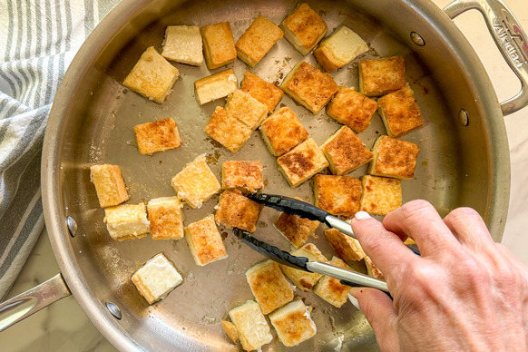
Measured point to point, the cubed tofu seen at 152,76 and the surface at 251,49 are 0.063 m apart.
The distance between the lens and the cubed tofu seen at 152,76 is 0.380 m.
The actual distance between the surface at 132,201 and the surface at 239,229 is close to 0.069 m.
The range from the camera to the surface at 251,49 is 0.384 m.
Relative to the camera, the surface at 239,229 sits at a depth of 0.379 m.
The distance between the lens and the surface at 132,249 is 0.393 m.
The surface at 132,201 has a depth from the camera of 0.391 m.
